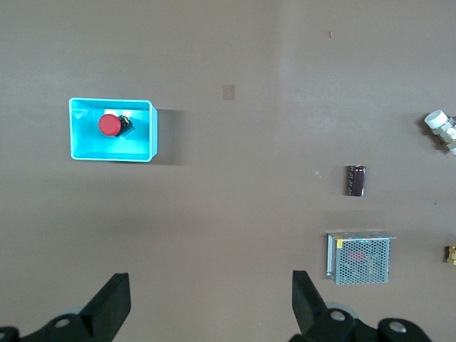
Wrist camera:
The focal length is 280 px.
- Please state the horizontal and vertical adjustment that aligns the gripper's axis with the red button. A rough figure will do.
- 20 cm to the left, 12 cm up
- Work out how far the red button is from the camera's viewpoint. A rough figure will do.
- 48 cm
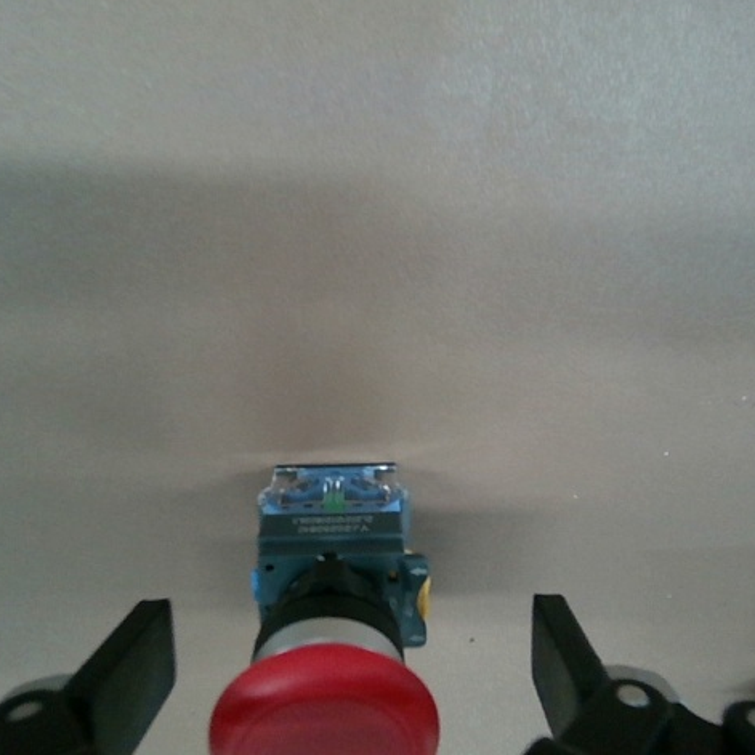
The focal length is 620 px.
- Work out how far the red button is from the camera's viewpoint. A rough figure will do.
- 10 cm
